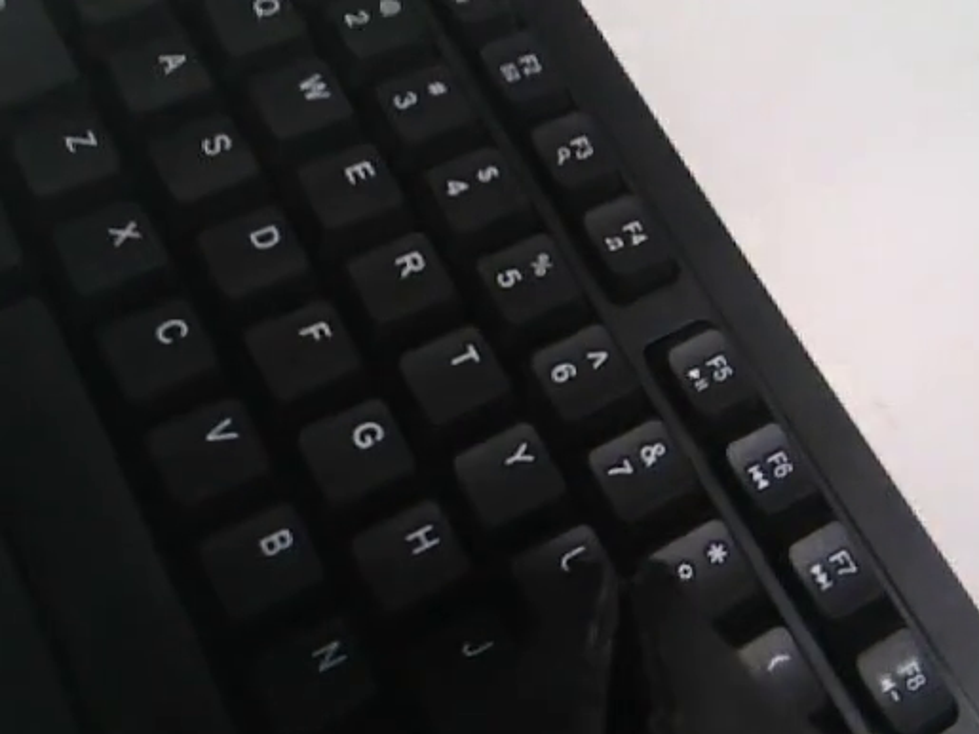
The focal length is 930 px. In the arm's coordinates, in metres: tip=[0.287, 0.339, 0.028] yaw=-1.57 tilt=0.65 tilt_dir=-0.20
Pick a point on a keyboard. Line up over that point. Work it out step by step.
Keyboard: pixel (307, 324)
Going straight down, the gripper lands at: (591, 680)
Error right in the image: about -0.047 m
Error up in the image: about 0.055 m
Image right, in the arm's axes = (cos(yaw), sin(yaw)) = (cos(-1.57), sin(-1.57)) = (0.001, -1.000)
Image up, in the arm's axes = (-sin(yaw), cos(yaw)) = (1.000, 0.001)
Move = error right * image right + error up * image up = -0.047 * (0.001, -1.000) + 0.055 * (1.000, 0.001) = (0.055, 0.047) m
New position = tip + move = (0.287, 0.339) + (0.055, 0.047) = (0.342, 0.386) m
Length of the move = sqrt(0.055^2 + 0.047^2) = 0.072 m
Lined up before moving (within 0.02 m)? 0.072 >= 0.02, so no
